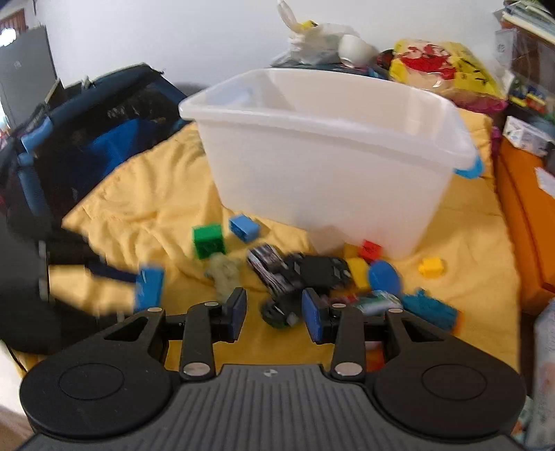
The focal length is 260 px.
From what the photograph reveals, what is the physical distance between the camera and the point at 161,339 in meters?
0.07

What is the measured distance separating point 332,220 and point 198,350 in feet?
0.67

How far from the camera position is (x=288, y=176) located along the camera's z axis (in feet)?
0.76

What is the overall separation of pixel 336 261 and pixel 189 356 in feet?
0.61

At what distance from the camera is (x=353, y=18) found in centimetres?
50.3

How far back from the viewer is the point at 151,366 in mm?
53

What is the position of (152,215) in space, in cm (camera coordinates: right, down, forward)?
(-15.9, -2.3, 30.9)

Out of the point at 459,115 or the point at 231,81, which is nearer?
the point at 459,115

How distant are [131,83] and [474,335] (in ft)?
2.74

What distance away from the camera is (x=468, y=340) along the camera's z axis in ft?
0.55

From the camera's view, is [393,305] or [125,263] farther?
[125,263]

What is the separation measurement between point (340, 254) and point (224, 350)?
0.14 m

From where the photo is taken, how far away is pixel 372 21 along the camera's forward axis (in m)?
0.49

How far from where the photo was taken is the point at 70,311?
4.94 inches

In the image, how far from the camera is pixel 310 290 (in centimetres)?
12.5

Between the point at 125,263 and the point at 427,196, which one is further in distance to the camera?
the point at 125,263

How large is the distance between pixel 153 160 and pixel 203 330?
0.40 meters

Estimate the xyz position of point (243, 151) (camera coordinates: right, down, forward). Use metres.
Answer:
(-0.030, -0.077, 0.234)

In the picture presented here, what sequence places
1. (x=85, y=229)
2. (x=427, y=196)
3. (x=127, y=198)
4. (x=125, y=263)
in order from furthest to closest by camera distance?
1. (x=127, y=198)
2. (x=85, y=229)
3. (x=125, y=263)
4. (x=427, y=196)

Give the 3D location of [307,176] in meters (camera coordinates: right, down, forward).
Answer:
(0.028, -0.050, 0.223)

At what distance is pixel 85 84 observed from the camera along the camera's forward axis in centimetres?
75.1

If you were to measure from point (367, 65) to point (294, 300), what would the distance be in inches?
24.04

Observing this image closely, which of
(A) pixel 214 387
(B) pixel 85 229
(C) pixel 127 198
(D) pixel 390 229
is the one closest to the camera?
(A) pixel 214 387
